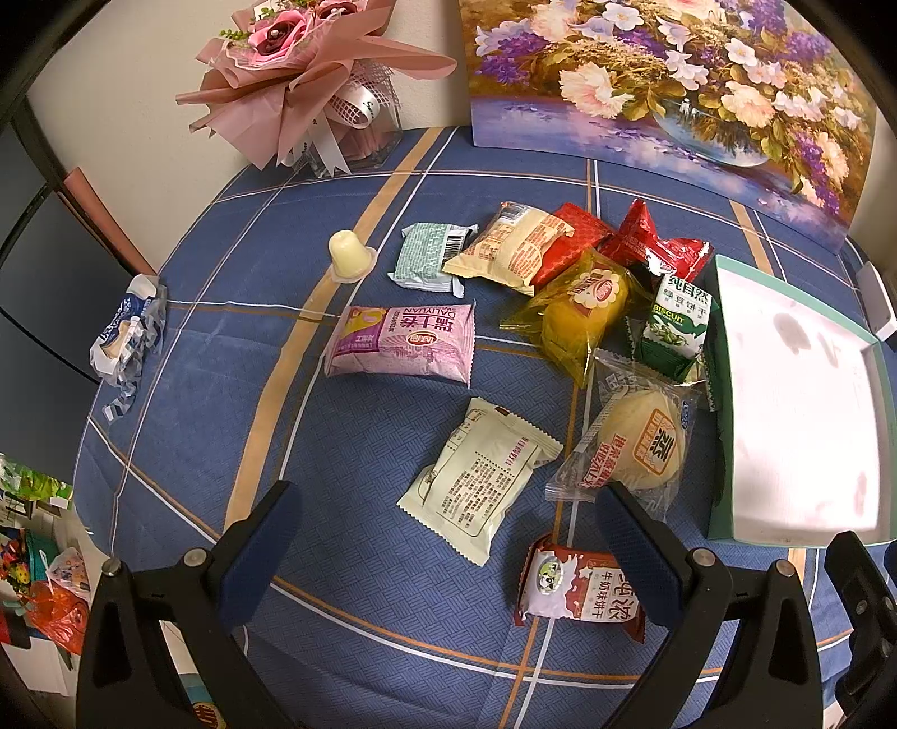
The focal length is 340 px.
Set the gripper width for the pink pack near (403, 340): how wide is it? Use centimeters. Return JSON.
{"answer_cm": 4.6}
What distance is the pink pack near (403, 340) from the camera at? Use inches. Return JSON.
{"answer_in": 8.5}
